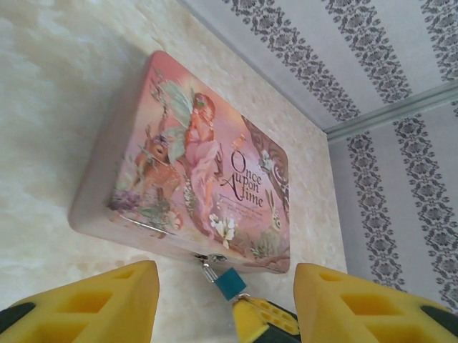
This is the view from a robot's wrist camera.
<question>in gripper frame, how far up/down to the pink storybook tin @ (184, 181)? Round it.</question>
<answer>down: 5 centimetres</answer>
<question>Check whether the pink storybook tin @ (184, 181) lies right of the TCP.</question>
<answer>no</answer>
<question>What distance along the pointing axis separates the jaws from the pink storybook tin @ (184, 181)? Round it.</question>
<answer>16 centimetres</answer>
